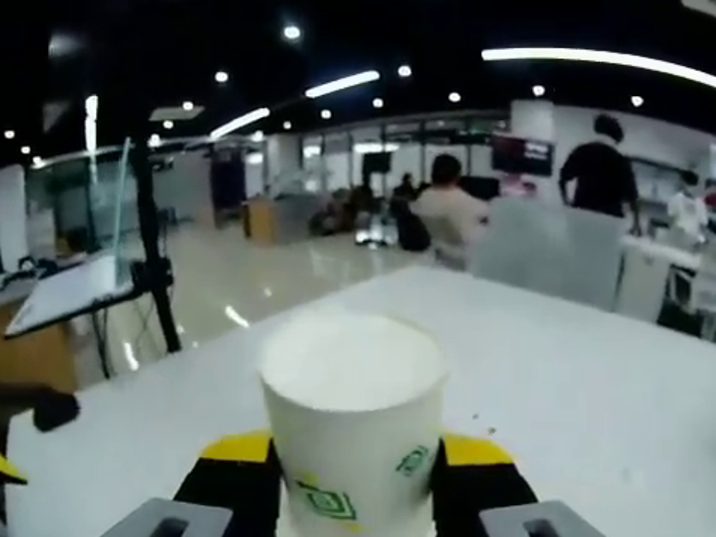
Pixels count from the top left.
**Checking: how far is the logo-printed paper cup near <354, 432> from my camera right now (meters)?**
0.065 m

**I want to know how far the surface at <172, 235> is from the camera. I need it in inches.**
215.2 in

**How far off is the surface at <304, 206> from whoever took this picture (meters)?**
5.475 m

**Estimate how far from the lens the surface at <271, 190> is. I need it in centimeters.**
556.3 cm

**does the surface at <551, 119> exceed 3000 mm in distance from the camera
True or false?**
true

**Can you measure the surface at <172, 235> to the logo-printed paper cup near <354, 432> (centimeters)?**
653.8 cm

